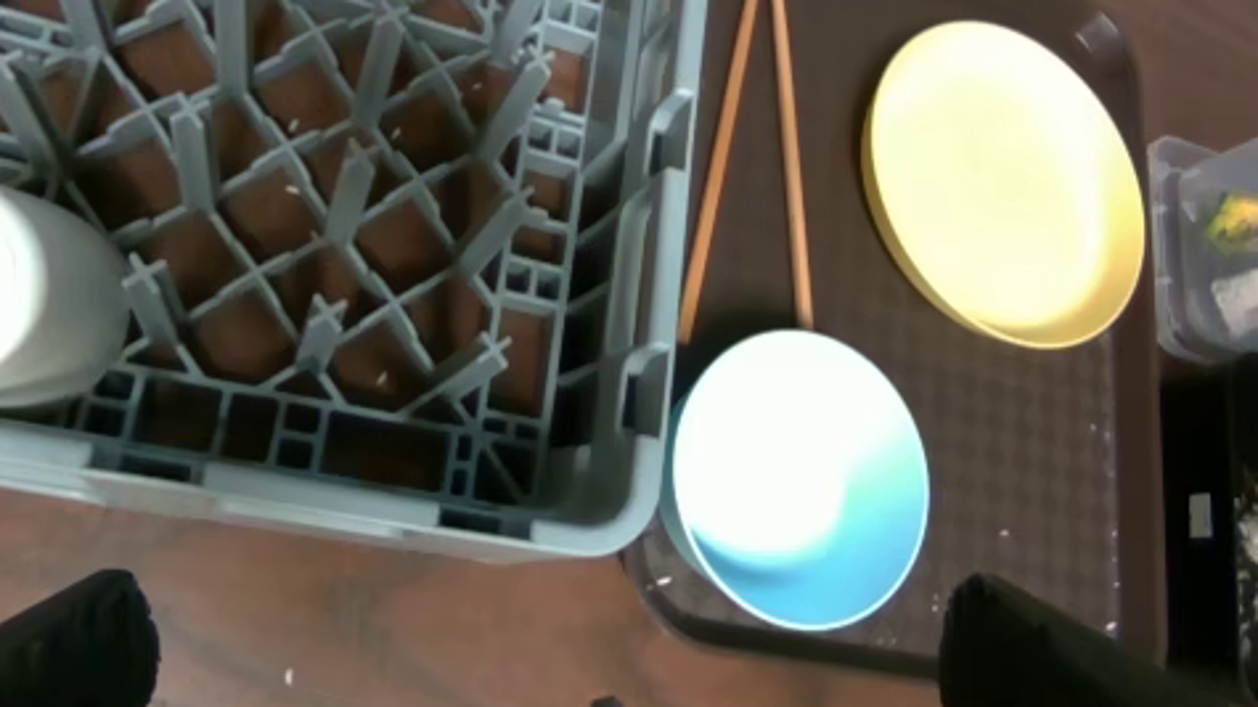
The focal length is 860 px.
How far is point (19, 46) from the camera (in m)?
0.32
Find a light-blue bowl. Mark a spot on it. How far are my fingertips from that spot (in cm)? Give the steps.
Where the fingertips would meet: pixel (527, 623), depth ≈ 9.5 cm
Light-blue bowl: pixel (798, 467), depth ≈ 39.1 cm
Forward = object depth - fingertip depth = 39.1 - 9.5 = 29.6 cm
Right of the fingertips ≈ 12.0 cm
Down from the fingertips ≈ 3.4 cm
Straight-line distance = √(forward² + right² + down²) = √(29.6² + 12.0² + 3.4²) = 32.1 cm
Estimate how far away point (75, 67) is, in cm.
32.8
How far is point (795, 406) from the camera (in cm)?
38.7
